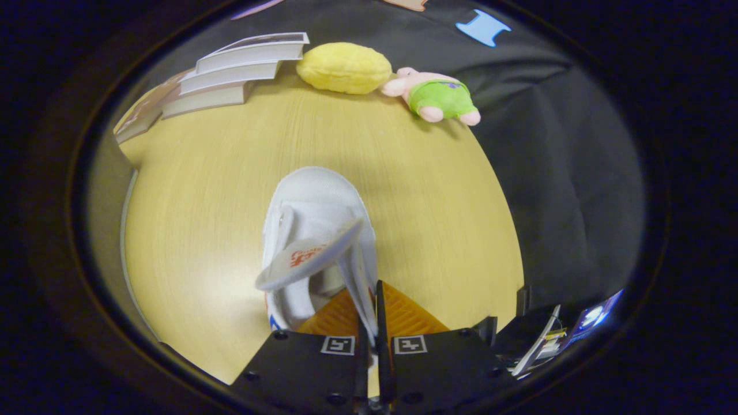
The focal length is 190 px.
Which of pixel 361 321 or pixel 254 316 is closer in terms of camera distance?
pixel 361 321

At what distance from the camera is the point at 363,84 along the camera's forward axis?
0.801ft

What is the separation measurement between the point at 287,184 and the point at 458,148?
34.7 centimetres

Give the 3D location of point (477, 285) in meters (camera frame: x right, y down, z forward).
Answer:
(0.164, 0.128, 0.247)

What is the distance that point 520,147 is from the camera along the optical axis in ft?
1.942

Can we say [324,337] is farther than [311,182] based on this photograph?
No

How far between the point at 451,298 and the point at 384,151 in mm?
256

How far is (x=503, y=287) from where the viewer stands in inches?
10.78

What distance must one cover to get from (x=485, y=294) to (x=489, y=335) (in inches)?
3.44

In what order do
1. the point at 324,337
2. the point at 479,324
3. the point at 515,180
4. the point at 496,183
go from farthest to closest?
the point at 515,180 → the point at 496,183 → the point at 479,324 → the point at 324,337

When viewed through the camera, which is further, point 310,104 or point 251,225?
point 310,104

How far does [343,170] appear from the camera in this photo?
219 mm

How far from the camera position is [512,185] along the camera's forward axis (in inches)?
26.36

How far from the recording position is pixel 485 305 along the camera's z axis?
0.245 m

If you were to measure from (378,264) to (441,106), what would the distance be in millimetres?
321

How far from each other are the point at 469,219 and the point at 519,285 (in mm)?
246

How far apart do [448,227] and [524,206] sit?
65.0 centimetres

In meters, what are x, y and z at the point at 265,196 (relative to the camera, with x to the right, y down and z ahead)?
(-0.111, -0.022, 0.172)

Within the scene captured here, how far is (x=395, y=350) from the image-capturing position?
0.058m

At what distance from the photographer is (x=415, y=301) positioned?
20.1 cm

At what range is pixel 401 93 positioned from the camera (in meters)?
0.300

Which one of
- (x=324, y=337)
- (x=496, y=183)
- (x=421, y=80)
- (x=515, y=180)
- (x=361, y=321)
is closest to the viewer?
(x=324, y=337)

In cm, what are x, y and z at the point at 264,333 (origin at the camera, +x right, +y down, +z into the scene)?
(-10.6, 13.2, 12.4)
